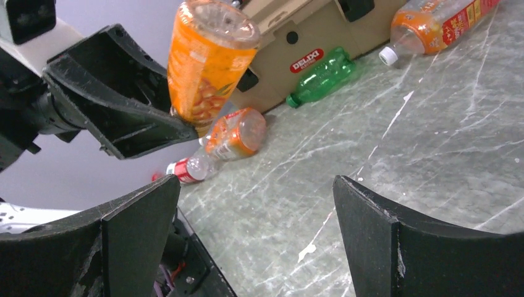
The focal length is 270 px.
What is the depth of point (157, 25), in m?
0.676
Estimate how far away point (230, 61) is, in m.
0.185
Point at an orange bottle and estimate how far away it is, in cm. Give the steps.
Location: (215, 41)
Endpoints: (171, 44), (236, 83)
Apparent size = √((236 − 171)² + (83 − 44)²) = 76 px
Real size ≈ 5.3 cm
Depth = focal length × real size / apparent size = 270 × 5.3 / 76 = 18.8 cm
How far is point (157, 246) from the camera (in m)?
0.121
